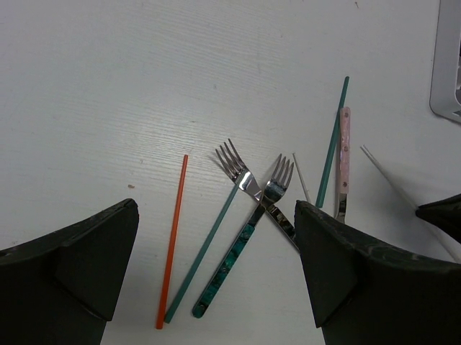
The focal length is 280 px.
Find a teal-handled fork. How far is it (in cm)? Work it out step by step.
Location: (277, 185)
Opposite edges: (201, 317), (289, 161)
Size in pixels = √((289 − 201)² + (317 − 161)²) = 179 px
Actual size ≈ 20.6 cm
Depth = focal length × actual size ÷ size in pixels = 280 × 20.6 ÷ 179 = 32.2 cm
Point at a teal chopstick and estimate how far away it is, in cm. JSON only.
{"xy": [335, 136], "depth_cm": 37.2}
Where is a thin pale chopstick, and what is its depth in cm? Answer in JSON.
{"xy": [306, 192], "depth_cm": 35.5}
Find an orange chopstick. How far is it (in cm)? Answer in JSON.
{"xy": [162, 305], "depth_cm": 29.8}
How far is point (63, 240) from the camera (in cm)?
8.9
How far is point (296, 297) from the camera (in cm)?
33.9
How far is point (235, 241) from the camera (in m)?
0.321
